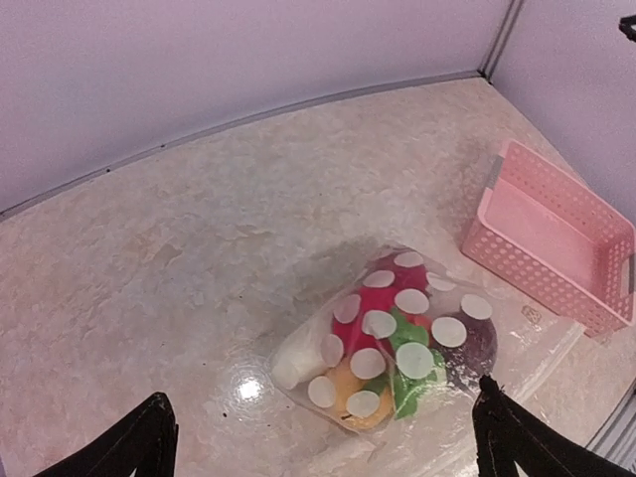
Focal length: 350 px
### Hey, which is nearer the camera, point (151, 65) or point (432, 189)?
point (151, 65)

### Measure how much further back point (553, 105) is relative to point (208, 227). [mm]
Something like 198 mm.

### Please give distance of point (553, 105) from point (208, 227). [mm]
~786 mm

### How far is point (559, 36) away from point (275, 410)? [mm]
My estimate is 889 mm.

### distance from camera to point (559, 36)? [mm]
Point (559, 36) sits about 560 mm away.

